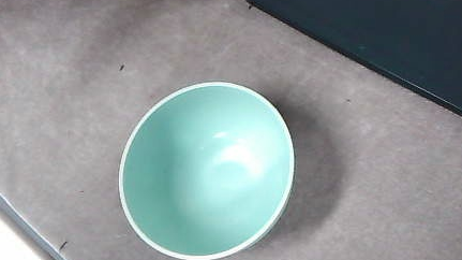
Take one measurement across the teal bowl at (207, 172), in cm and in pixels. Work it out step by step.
Real size ≈ 11.9 cm
Edges: (206, 83), (206, 259)
Size in pixels = 259 - 83 = 176 px
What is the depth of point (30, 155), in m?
0.42
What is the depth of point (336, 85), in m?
0.36
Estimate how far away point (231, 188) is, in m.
0.36
